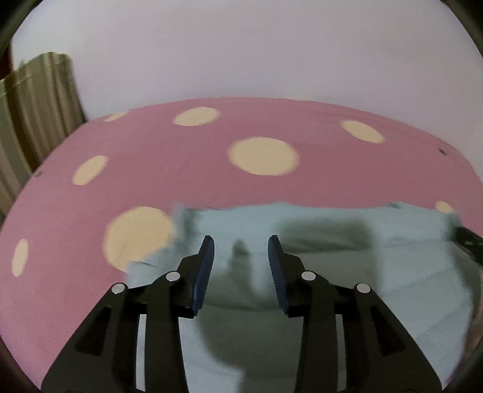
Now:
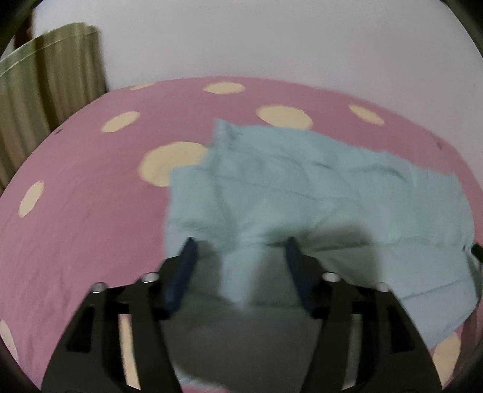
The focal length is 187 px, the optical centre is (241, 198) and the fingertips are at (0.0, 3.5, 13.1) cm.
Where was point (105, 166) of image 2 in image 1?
[75, 235]
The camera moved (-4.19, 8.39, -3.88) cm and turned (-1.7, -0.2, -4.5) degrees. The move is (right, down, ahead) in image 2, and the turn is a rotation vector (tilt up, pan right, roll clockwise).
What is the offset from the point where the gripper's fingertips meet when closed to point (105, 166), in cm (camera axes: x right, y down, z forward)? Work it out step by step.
Same point in image 1: (75, 235)
Lens distortion: too large to triangulate
Depth by eye ≈ 24.4 cm
Right of the camera ≈ -22.5 cm
Down from the camera ≈ -5.2 cm
Offset = (right, down, depth) − fingertips = (-22.5, -5.2, 24.4) − (0.0, 3.5, 13.1) = (-22.5, -8.7, 11.3) cm
If I closed now, would that point be between the fingertips? no
